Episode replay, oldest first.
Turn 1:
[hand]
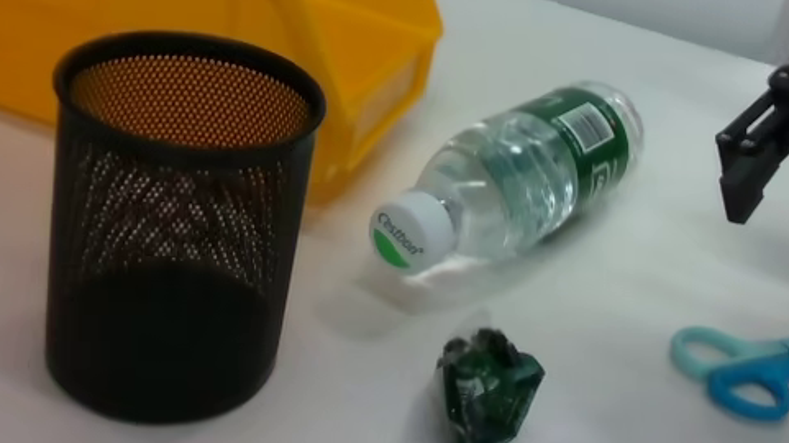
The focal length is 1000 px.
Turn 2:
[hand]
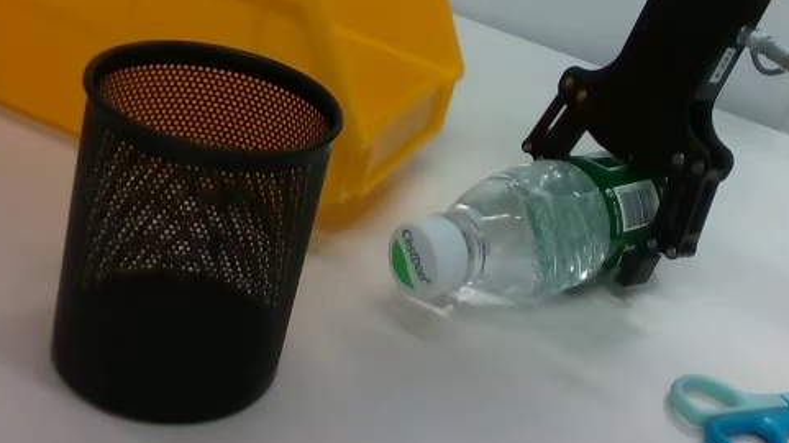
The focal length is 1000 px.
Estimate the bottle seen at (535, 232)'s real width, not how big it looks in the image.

6.1 cm.

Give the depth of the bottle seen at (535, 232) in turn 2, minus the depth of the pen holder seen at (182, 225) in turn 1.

13.7 cm.

